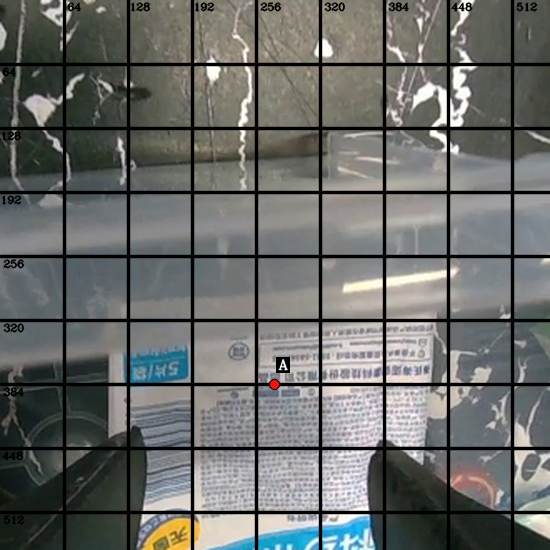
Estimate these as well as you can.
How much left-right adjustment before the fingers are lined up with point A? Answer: Right: 5 millimeters
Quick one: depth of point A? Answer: 163 millimeters
